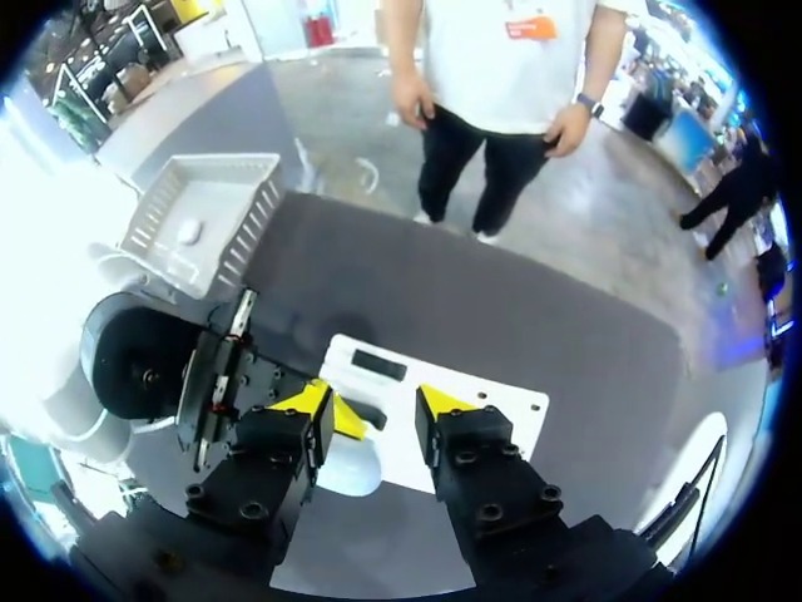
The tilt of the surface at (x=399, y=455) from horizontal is 1 degree.
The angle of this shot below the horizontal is 74 degrees.
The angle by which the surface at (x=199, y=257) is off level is 1 degree.
